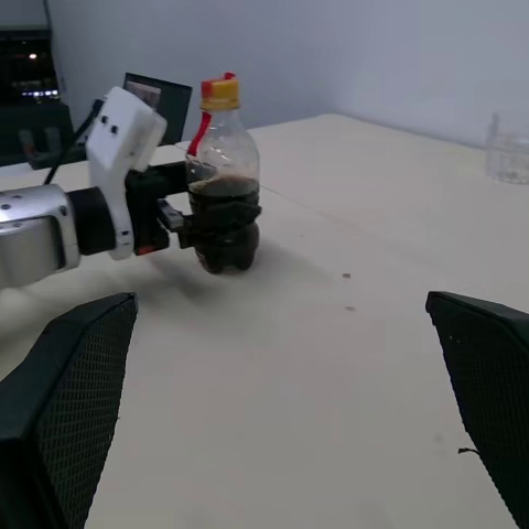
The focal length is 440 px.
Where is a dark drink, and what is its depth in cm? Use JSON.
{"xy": [228, 250], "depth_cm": 37.4}
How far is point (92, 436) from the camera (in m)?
0.074
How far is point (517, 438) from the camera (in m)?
0.071
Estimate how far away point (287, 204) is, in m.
0.522
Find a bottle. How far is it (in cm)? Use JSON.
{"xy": [224, 154], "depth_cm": 34.5}
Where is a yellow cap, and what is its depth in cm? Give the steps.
Pixel: (220, 93)
Endpoints: (202, 93), (238, 91)
Apparent size = sqrt((238 - 202)**2 + (93 - 91)**2) = 36 px
Physical size ~ 2.8 cm
Depth = focal length * physical size / apparent size = 440 * 2.8 / 36 = 34.2 cm
